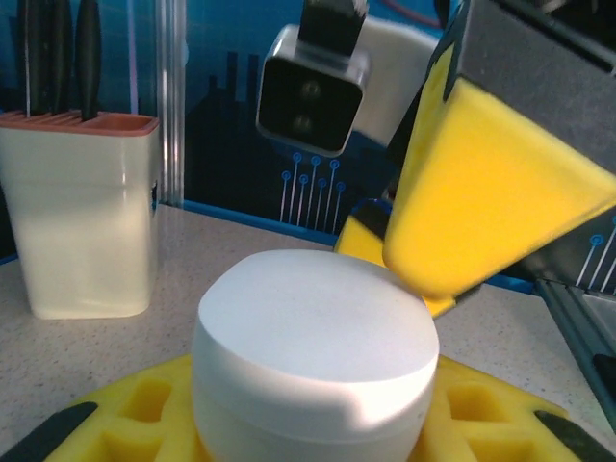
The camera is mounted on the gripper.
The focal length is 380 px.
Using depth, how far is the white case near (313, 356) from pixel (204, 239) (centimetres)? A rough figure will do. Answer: As the crow flies, the white case near (313, 356) to pixel (204, 239) is 60 centimetres.
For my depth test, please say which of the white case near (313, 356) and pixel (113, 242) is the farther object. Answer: Of the two, the white case near (313, 356) and pixel (113, 242), the farther is pixel (113, 242).
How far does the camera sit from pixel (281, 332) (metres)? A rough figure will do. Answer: The depth of pixel (281, 332) is 0.05 metres.
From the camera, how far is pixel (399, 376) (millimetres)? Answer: From the viewpoint of this photo, pixel (399, 376) is 47 millimetres away.
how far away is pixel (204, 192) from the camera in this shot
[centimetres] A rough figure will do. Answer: The camera is separated from pixel (204, 192) by 80 centimetres.
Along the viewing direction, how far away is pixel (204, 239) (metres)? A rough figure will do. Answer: The depth of pixel (204, 239) is 0.63 metres.
